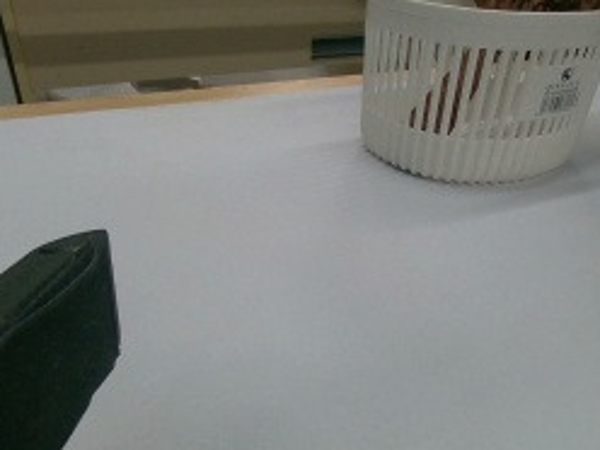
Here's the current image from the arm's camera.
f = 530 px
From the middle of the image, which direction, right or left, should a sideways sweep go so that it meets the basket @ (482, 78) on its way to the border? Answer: Right.
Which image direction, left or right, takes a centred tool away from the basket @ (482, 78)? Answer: Left.
